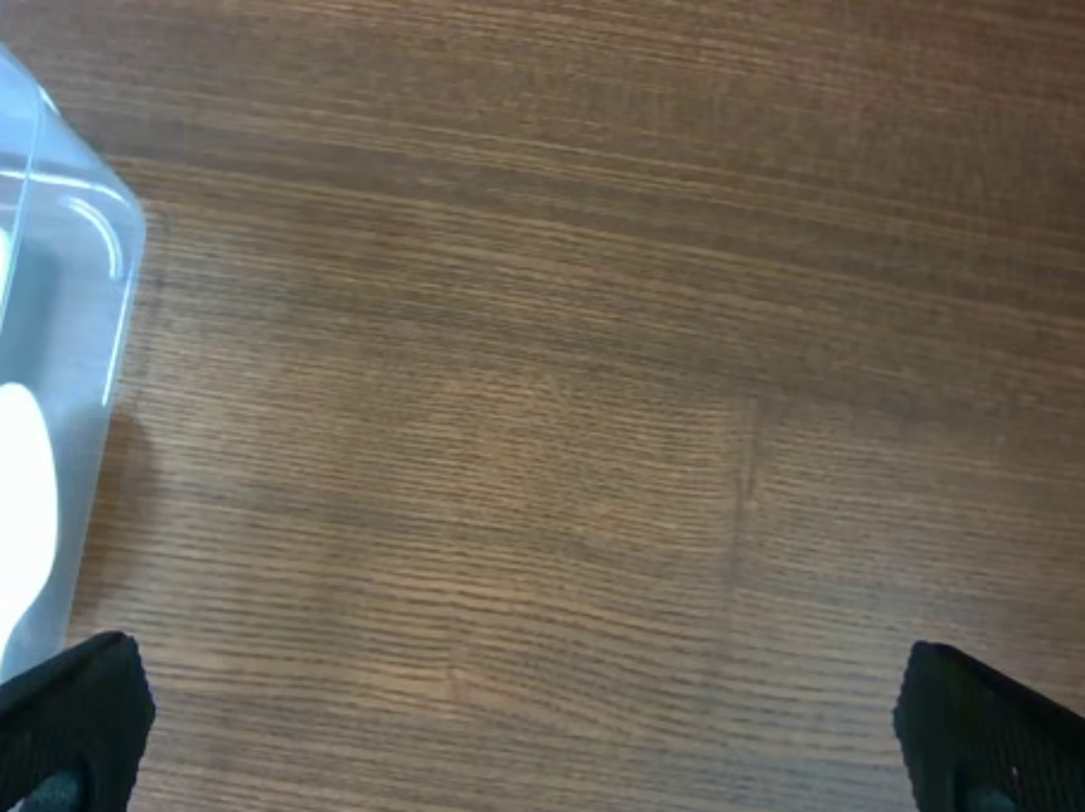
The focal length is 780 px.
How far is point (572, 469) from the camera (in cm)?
22.8
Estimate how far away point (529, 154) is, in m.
0.241
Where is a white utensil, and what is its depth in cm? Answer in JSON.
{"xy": [10, 512], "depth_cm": 19.8}
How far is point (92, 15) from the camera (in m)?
0.240
